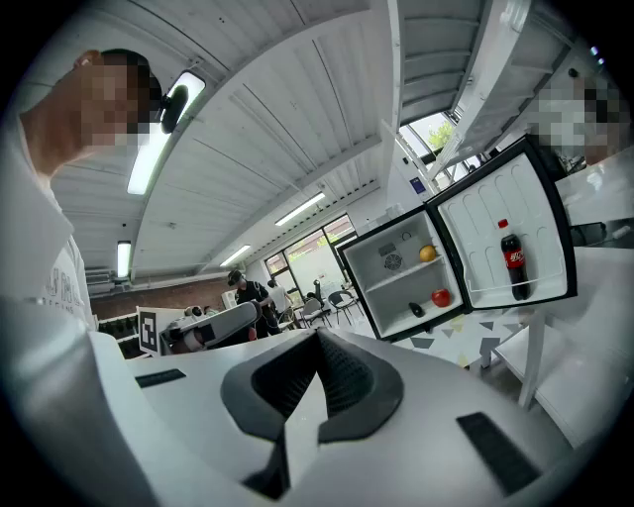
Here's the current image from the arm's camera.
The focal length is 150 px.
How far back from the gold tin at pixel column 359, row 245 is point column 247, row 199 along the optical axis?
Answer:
I don't see any gold tin in this image.
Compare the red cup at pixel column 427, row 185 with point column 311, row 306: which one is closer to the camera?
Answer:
I can't spot any red cup.
